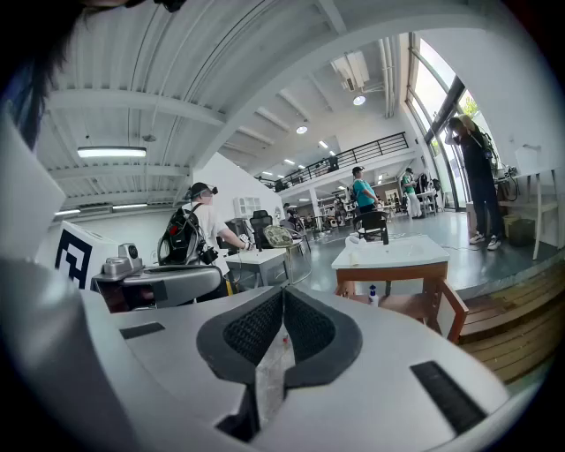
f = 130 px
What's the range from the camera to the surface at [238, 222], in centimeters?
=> 285.7
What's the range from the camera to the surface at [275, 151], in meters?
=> 6.911
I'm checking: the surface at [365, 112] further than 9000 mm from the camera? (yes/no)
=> no
